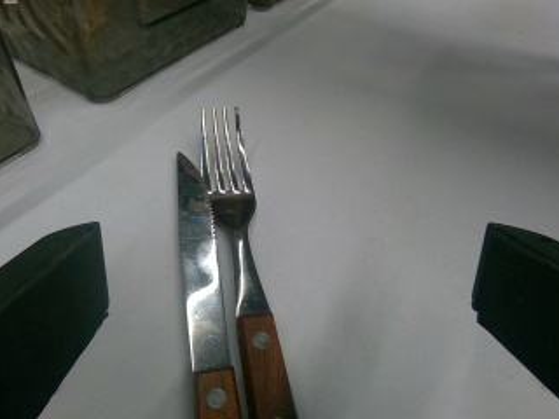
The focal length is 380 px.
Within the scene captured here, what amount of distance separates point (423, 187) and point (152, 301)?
14.8cm

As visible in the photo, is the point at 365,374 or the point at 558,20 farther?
the point at 558,20

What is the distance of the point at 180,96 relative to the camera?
0.22 metres

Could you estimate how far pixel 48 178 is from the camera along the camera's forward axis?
169mm

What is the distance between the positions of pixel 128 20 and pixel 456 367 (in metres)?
0.22

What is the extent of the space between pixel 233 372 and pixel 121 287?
0.06 meters

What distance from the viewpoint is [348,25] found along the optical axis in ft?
1.06

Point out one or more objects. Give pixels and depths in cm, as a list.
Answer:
- fork (234, 217): 16.8 cm
- knife (201, 281): 14.4 cm

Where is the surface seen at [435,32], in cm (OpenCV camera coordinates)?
(13.6, -15.5, 33.8)

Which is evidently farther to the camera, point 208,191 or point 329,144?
point 329,144

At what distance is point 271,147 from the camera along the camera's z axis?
207 mm

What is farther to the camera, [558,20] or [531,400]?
[558,20]

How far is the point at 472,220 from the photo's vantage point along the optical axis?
0.642ft

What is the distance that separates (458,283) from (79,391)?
153 millimetres

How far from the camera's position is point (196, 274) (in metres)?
0.14

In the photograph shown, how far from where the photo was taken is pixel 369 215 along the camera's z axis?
0.19m

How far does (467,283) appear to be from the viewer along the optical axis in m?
0.17

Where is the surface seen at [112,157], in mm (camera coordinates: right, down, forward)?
(-83, -26, 183)
